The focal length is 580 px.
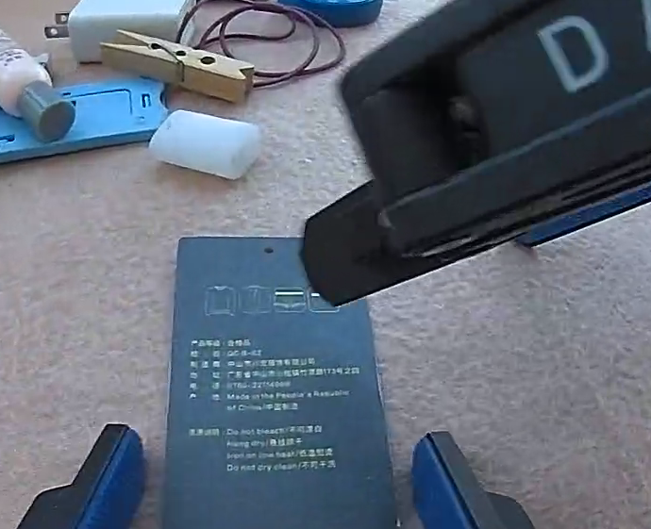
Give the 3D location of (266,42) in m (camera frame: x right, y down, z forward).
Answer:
(-0.024, -0.094, 0.233)

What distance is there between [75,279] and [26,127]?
69mm

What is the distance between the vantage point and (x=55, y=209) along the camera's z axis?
0.164 metres

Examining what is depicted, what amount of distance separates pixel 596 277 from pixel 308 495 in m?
0.109

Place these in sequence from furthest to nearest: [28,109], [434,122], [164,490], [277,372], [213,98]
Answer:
[213,98] → [28,109] → [277,372] → [164,490] → [434,122]

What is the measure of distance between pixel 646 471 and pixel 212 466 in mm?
108

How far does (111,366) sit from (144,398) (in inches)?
0.50

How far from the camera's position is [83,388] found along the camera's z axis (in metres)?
0.128

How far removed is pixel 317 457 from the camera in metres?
0.122

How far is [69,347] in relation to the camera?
0.135 metres

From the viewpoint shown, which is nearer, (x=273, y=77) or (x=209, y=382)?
(x=209, y=382)

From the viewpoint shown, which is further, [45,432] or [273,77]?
[273,77]

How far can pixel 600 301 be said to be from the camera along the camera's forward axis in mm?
159

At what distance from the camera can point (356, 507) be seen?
116mm

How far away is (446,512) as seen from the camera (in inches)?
3.70

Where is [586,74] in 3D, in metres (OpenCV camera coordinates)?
(0.022, -0.016, 0.044)

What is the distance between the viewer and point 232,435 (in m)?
0.124

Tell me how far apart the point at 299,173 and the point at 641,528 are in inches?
5.60

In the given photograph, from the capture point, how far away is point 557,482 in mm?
123

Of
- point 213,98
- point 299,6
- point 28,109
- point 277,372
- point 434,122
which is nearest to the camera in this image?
point 434,122

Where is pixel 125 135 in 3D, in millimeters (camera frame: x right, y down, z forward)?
(-66, -44, 183)

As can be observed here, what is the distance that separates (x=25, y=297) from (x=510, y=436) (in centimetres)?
13.1

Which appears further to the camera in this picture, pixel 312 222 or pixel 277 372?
pixel 277 372
